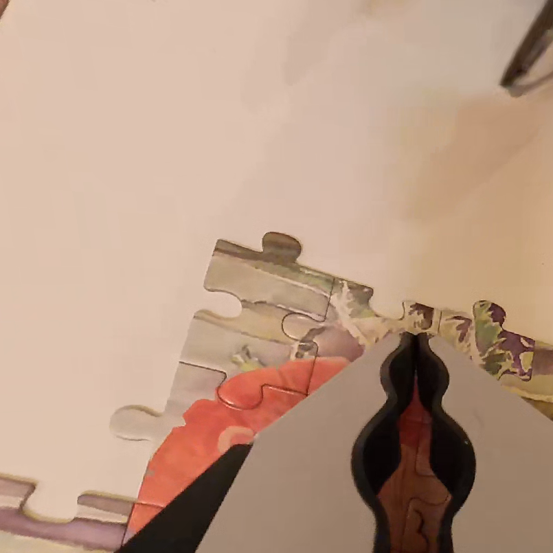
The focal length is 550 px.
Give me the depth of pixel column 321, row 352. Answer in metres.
0.147 m
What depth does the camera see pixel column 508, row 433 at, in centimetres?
8.9 cm
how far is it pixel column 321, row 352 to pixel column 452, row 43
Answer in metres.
0.117 m
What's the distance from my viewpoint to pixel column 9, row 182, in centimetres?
15.8 cm
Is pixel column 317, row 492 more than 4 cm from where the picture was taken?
Yes
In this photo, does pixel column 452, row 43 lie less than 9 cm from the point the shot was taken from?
No
